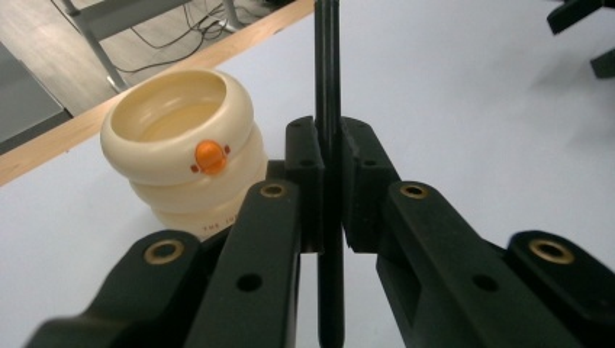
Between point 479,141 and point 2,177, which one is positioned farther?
point 2,177

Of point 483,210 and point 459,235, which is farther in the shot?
point 483,210

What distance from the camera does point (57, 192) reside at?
0.306m

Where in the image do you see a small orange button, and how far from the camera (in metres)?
[212,155], 0.187 metres

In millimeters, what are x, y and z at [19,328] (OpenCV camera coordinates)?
(-203, 109, 221)

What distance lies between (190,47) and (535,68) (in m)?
1.954

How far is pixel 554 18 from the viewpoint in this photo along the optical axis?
12.34 inches

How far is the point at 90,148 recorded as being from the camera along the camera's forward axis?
34.4 centimetres

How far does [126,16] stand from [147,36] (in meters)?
0.623

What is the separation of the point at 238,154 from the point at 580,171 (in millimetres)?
275

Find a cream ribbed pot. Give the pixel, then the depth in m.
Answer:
[180,155], 0.184 m

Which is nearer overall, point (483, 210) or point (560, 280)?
point (560, 280)

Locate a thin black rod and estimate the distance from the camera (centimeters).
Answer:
(327, 87), 10.9 centimeters

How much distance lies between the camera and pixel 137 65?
5.990 feet

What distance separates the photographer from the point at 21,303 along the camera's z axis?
233 mm

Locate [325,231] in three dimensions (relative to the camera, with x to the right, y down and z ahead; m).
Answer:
(0.006, 0.018, 0.101)

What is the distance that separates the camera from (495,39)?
392 millimetres

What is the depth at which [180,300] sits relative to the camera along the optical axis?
5.6cm

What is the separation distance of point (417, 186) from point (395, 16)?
18.04 inches

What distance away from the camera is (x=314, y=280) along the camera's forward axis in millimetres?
221
